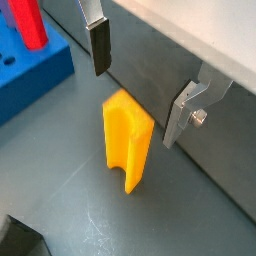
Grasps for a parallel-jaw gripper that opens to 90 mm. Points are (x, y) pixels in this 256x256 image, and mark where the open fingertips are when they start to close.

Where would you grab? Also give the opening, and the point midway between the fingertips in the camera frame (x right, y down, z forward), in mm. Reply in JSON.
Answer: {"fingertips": [[104, 161], [150, 115]], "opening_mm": 71, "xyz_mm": [5, 7, 178]}

